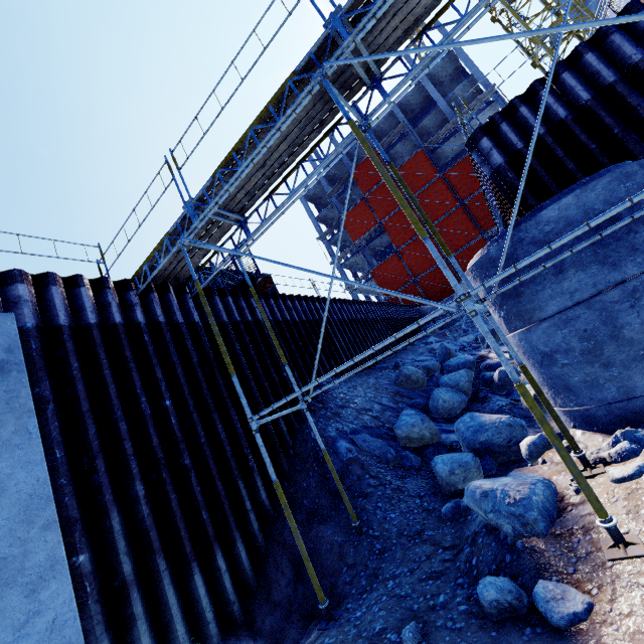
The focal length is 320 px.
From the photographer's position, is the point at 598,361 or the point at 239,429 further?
the point at 239,429

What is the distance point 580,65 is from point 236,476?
40.9ft

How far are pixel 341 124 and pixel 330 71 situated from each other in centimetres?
168

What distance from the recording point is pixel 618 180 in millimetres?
4762

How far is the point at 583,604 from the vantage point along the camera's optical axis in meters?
2.82

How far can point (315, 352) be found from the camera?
12.5m

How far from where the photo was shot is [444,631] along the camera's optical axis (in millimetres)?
3510

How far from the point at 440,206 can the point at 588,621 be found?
118ft

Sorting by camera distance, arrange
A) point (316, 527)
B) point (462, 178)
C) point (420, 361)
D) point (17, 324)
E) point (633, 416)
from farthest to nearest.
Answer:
point (462, 178)
point (420, 361)
point (316, 527)
point (17, 324)
point (633, 416)

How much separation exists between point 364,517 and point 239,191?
730 cm

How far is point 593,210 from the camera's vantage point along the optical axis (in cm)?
477

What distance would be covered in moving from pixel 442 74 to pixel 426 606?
4816cm

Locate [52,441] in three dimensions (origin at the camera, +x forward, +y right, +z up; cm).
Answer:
(525, -439, -194)

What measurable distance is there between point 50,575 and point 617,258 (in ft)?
22.8

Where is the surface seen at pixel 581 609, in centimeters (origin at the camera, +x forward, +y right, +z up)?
(279, 224, -249)

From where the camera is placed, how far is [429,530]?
18.2ft

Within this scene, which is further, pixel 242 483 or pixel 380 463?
pixel 380 463

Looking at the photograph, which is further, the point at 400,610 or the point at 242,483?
the point at 242,483

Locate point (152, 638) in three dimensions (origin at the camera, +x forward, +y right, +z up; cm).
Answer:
(496, -261, -488)

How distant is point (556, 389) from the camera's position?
5.55 meters

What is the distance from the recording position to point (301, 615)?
579 cm

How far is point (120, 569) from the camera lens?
16.7ft

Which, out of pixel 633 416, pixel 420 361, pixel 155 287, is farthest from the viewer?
pixel 420 361
